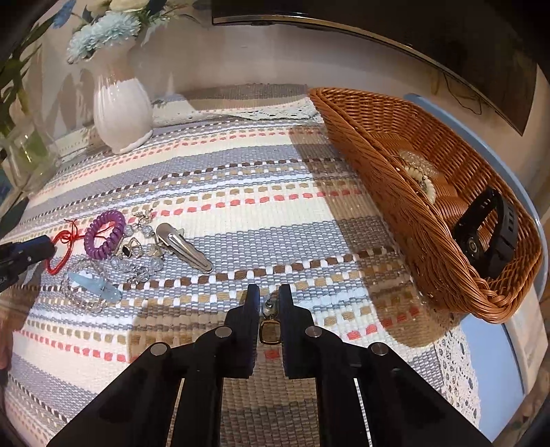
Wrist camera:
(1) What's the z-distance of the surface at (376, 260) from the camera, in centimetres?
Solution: Its depth is about 14.5 cm.
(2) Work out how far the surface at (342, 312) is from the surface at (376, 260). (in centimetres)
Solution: I'd say 5.1 cm.
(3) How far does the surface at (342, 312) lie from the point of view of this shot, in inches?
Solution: Looks like 4.8 in.
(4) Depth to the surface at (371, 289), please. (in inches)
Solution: 5.2 in.
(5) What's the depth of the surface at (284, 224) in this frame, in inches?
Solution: 6.5 in or so.
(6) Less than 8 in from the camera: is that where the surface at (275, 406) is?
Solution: yes
